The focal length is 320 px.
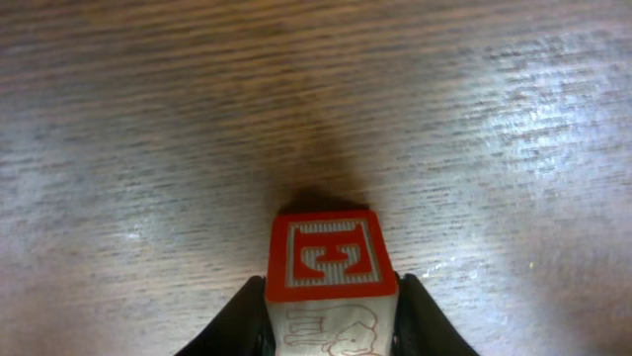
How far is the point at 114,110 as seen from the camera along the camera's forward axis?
7.6cm

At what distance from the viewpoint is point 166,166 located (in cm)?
8.5

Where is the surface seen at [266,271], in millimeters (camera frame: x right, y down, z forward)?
(-16, 32, 108)

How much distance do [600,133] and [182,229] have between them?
121 millimetres

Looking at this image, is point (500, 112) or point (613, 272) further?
point (613, 272)

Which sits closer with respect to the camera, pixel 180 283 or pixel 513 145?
pixel 513 145

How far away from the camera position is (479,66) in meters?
0.074

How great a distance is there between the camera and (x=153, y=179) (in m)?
0.087

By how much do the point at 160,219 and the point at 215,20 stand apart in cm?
5.8

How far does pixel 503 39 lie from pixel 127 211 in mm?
106

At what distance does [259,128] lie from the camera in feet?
0.263

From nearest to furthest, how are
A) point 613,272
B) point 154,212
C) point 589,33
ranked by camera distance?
point 589,33 → point 154,212 → point 613,272

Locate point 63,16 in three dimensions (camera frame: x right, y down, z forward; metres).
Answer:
(-0.051, -0.033, 0.065)

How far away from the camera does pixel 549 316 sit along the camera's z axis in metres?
0.131

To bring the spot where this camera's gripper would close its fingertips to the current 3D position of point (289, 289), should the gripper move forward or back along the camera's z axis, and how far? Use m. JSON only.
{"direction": "back", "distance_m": 0.022}

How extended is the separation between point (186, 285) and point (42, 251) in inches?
1.74

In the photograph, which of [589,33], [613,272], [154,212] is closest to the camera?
[589,33]

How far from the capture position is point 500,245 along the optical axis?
0.350 feet

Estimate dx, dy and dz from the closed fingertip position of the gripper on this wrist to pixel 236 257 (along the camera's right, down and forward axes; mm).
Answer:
(-25, -9, 9)

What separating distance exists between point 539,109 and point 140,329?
0.496 ft

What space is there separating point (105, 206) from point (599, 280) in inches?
6.78

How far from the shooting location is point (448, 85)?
0.251ft

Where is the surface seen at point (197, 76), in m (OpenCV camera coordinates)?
(-0.026, -0.023, 0.073)

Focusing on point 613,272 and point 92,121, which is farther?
point 613,272

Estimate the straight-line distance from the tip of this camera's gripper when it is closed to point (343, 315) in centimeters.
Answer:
2.4

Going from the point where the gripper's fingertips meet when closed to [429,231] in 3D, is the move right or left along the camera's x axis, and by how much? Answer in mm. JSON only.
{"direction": "right", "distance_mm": 37}

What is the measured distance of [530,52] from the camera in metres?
0.073
